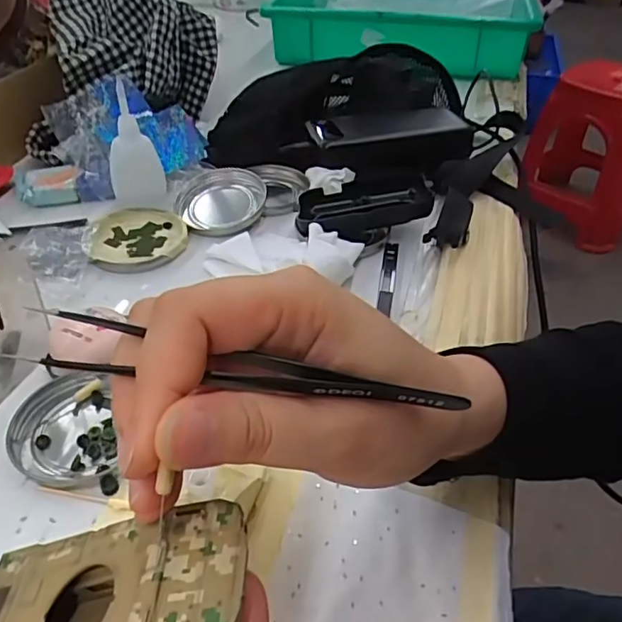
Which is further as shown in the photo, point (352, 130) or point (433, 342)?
point (352, 130)

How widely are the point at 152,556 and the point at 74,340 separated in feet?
0.708

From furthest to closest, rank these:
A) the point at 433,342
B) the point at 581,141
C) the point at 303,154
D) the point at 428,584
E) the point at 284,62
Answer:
the point at 581,141 → the point at 284,62 → the point at 303,154 → the point at 433,342 → the point at 428,584

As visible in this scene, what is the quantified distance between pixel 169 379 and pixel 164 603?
6.1cm

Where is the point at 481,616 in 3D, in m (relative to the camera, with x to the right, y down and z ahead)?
(0.076, 0.135, 0.253)

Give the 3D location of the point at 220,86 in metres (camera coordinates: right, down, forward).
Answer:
(-0.148, -0.365, 0.930)

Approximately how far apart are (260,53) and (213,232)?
48.4 centimetres

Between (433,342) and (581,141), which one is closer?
(433,342)

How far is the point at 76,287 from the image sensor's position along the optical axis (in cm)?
41.6

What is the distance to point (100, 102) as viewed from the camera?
52.0cm

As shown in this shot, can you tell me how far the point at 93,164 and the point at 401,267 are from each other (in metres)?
0.294

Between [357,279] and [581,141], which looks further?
[581,141]

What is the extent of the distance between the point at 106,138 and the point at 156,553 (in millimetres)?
431

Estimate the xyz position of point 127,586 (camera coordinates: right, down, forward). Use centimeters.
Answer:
(-5.2, 7.7, 16.2)

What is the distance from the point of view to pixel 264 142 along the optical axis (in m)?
0.568

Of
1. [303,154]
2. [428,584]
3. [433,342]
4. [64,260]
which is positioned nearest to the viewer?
[428,584]

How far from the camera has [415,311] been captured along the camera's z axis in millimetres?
408

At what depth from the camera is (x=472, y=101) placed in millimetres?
739

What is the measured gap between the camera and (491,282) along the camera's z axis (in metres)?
0.427

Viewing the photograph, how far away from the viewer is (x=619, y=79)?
168.0 cm

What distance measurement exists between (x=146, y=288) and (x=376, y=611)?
27.9 cm

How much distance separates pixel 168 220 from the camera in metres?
0.485

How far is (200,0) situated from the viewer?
42.90 inches
